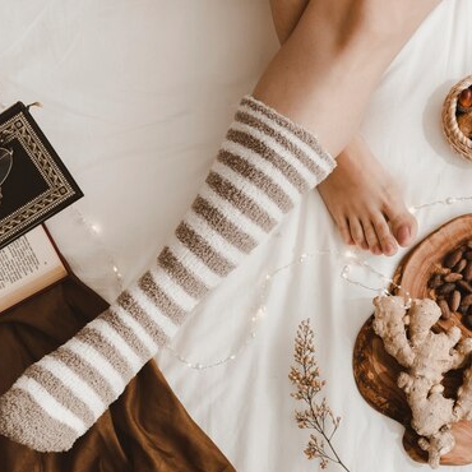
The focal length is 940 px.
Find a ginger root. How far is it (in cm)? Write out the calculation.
Position in the image: (434, 366)
Endpoints: (393, 296), (468, 419)
Size in the image = sqrt((468 - 393)^2 + (419 - 296)^2) = 144 px
Actual size ≈ 14.0 cm
Depth = focal length * actual size / size in the image = 940 * 14.0 / 144 = 91.4 cm
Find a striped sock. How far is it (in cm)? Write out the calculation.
Position in the image: (172, 281)
Endpoints: (22, 442), (302, 130)
Size in the image = sqrt((302 - 22)^2 + (442 - 130)^2) = 419 px
Actual size ≈ 39.0 cm
Depth = focal length * actual size / size in the image = 940 * 39.0 / 419 = 87.5 cm
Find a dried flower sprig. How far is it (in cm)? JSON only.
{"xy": [313, 405], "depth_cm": 95.2}
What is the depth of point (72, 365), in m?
0.874
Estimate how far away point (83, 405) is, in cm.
87.9
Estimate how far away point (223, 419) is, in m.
0.957
